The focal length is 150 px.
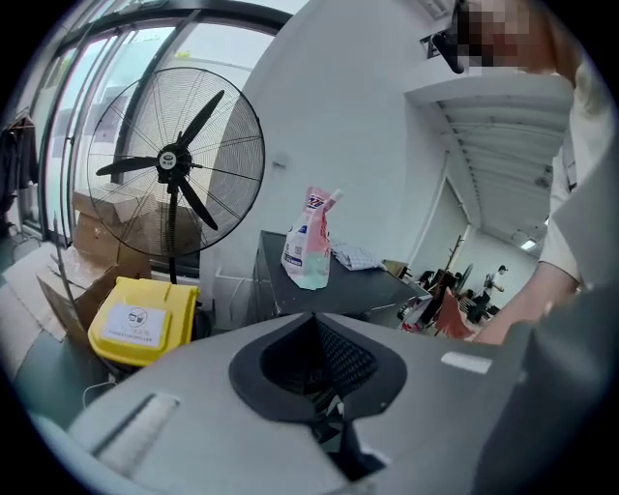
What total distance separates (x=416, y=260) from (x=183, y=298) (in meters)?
3.056

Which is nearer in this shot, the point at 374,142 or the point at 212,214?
the point at 212,214

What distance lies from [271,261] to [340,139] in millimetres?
941

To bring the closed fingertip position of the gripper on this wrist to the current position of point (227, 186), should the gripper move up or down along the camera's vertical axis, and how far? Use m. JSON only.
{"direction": "up", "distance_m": 0.301}

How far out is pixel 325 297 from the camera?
1.103 ft

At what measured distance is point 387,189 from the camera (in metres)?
1.171

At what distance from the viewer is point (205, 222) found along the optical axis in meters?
0.548

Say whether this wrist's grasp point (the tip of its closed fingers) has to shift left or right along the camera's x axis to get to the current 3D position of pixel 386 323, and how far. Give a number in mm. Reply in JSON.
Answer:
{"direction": "right", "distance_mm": 259}

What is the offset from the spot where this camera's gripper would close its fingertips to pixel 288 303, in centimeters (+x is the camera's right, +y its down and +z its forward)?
(-5.3, 6.8, 17.2)

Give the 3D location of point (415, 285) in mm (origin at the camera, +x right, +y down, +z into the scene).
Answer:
(1392, 566, 1668)

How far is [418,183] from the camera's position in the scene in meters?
1.303

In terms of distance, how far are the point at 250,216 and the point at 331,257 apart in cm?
57.0

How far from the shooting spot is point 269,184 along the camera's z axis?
834mm

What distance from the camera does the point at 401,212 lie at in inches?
53.28

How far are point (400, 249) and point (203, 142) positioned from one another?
1978mm

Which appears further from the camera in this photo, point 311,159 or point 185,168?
point 311,159

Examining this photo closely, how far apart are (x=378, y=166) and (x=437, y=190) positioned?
1.215 metres

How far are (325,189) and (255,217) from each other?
503 mm

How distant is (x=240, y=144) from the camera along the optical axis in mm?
507

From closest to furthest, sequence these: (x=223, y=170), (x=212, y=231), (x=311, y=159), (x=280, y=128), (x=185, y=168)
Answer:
(x=185, y=168)
(x=223, y=170)
(x=212, y=231)
(x=280, y=128)
(x=311, y=159)

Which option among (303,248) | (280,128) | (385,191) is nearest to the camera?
(303,248)

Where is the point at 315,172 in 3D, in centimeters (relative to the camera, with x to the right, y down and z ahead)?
(3.1, -46.7, 90.4)

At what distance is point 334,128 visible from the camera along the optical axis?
81.8 centimetres

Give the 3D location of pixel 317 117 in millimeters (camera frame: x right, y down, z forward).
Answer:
(42, -803, 757)

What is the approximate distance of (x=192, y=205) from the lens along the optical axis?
0.501m

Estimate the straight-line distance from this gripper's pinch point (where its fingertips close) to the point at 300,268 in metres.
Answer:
0.244

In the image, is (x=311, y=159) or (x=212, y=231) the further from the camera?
(x=311, y=159)
